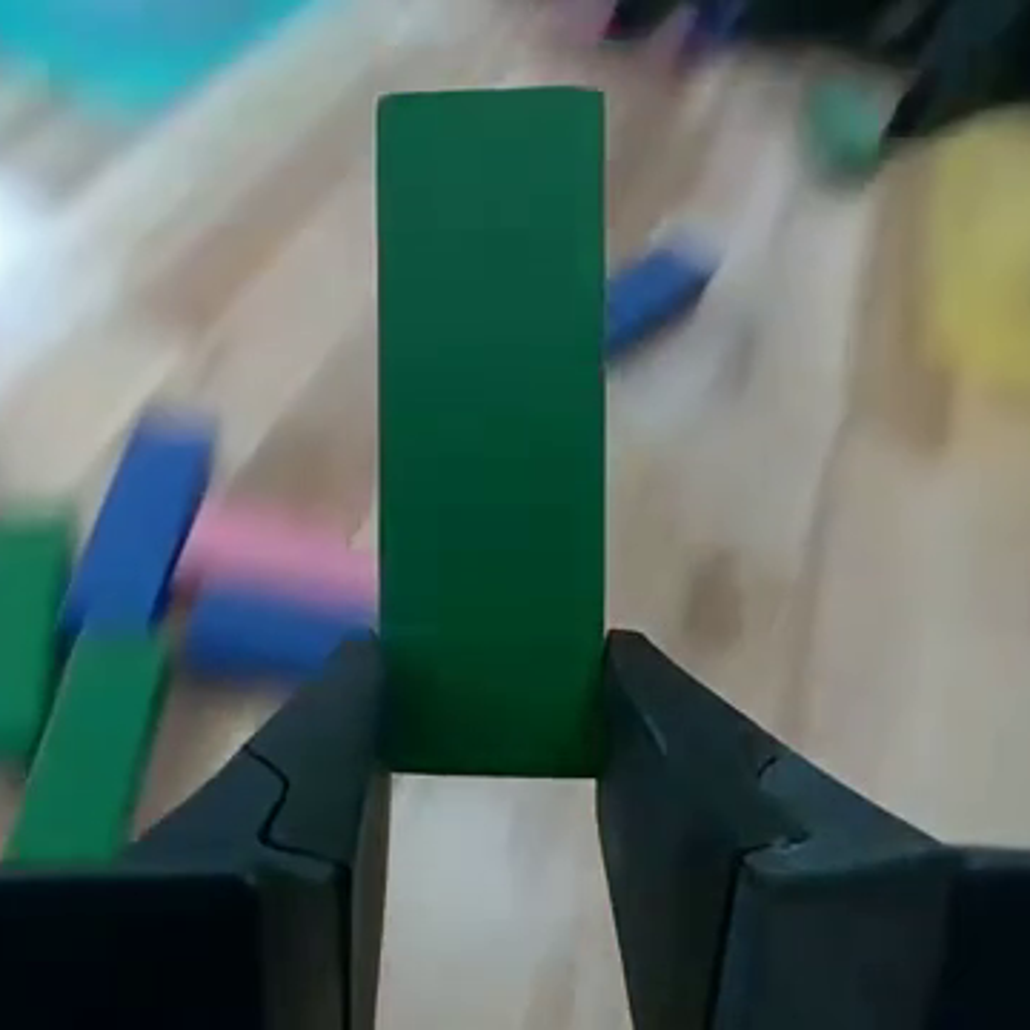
The length of the green block located at x=490, y=153 is what in centimetres?
Answer: 7.4cm
How much distance separates the camera from the green block located at x=490, y=153 in centimetres?
Answer: 10.1cm
Before I pick it up, is the blue block located at x=115, y=602 wider than 1cm?
Answer: yes
Estimate the true distance between the blue block located at x=115, y=602 and the green block located at x=490, y=153. Use centimetres.
Answer: 18.2cm
Planning a pinch grasp: is the green block located at x=490, y=153 narrower than the 1cm finger gap?
Answer: no
Report the depth value at the blue block located at x=115, y=602. Use centimetres.
Answer: 24.9cm
